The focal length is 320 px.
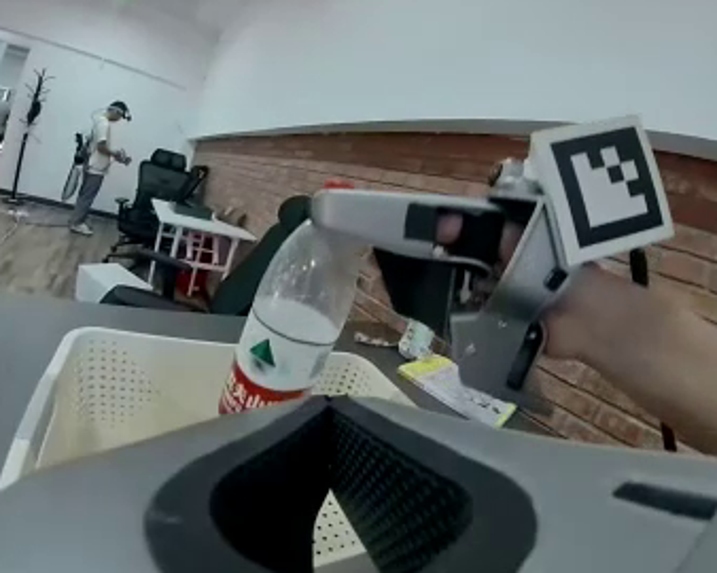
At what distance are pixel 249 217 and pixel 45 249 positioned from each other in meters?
2.054

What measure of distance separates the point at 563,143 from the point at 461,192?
880 millimetres

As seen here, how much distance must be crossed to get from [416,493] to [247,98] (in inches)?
104.93

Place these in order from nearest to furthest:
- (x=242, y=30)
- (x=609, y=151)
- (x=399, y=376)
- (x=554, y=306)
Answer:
(x=609, y=151) < (x=554, y=306) < (x=399, y=376) < (x=242, y=30)

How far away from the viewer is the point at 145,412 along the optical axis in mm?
319

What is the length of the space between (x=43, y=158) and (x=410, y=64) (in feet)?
15.645

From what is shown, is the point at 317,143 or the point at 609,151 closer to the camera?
the point at 609,151

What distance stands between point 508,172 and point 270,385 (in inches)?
8.01

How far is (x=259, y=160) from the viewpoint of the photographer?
2.101 meters

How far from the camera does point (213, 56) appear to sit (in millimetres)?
3610

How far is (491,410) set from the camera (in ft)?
2.318

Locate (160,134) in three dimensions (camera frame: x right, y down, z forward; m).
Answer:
(-2.780, -2.093, 3.672)

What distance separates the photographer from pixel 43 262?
189.6 cm

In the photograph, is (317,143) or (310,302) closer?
(310,302)

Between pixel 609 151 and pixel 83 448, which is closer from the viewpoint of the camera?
pixel 609 151

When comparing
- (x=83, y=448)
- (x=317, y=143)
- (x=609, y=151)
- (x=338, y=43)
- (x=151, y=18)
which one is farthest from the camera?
(x=151, y=18)

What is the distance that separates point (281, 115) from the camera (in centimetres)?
161.9

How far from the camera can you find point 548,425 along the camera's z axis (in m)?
0.720

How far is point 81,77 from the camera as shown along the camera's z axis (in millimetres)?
2723

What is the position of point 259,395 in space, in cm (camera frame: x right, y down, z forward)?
(-6.4, 7.4, 20.5)

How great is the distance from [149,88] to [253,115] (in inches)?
115.60

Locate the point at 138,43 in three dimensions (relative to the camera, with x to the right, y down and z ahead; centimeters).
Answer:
(-293.3, -323.5, 297.1)

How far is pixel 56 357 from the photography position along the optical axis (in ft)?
0.673
